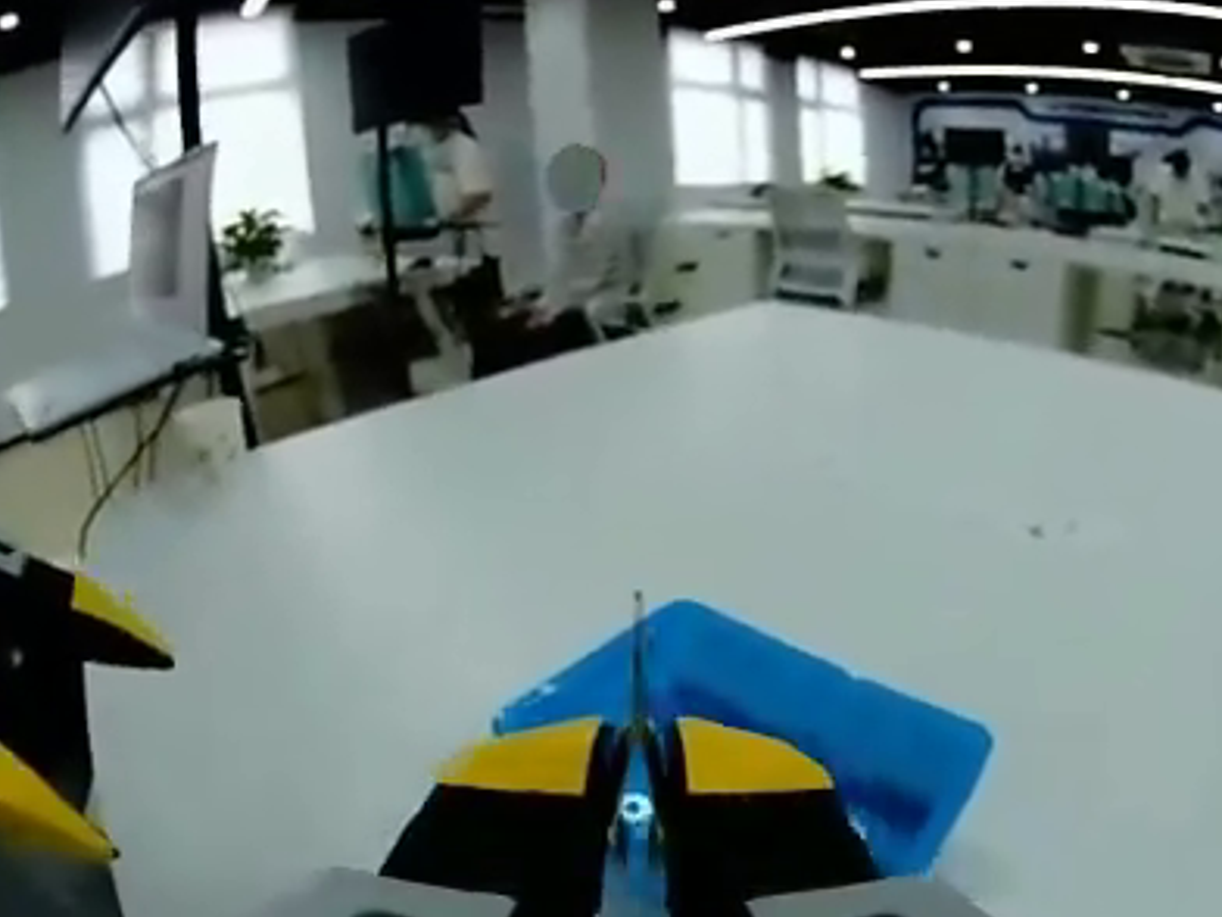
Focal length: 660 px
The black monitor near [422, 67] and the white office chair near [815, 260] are 195.7 centimeters apart.
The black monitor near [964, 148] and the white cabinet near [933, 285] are 325.1 centimeters apart.
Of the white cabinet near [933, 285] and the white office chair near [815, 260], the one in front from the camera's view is the white cabinet.
